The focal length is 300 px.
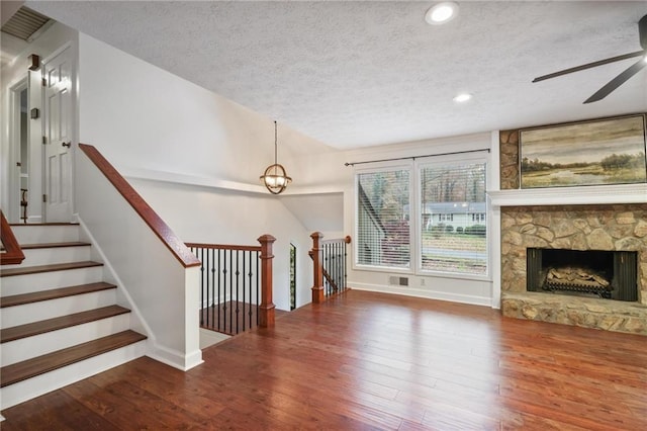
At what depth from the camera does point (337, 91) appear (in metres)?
2.92

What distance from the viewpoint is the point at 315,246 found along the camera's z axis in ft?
14.4

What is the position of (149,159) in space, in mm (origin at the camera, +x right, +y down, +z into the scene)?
(-2542, -818, 4328)

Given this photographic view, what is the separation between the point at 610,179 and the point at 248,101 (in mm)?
4435

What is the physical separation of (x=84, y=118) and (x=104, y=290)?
6.91 feet

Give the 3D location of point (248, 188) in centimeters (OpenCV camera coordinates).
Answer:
(-148, -53, 582)

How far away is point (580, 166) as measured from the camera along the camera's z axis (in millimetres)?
3820

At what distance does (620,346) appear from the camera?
9.70 feet

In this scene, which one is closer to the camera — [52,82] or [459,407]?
[459,407]

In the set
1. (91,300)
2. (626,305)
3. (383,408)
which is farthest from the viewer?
(626,305)

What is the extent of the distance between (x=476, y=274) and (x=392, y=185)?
189 cm

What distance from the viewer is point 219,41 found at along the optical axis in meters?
2.10

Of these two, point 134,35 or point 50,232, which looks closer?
point 134,35

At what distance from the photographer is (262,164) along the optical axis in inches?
249

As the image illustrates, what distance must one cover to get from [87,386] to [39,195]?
2.98 meters

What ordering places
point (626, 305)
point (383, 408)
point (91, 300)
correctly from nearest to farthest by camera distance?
point (383, 408)
point (91, 300)
point (626, 305)

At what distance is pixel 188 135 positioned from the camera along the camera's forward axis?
4.91 metres

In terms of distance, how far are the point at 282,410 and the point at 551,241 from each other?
4.01 meters

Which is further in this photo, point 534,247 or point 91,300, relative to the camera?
point 534,247

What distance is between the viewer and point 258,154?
624cm

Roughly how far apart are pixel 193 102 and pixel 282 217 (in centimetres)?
308

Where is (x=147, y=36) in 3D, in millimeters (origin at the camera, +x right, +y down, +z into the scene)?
(-1207, -1221, 2031)

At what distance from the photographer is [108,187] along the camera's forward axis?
294cm
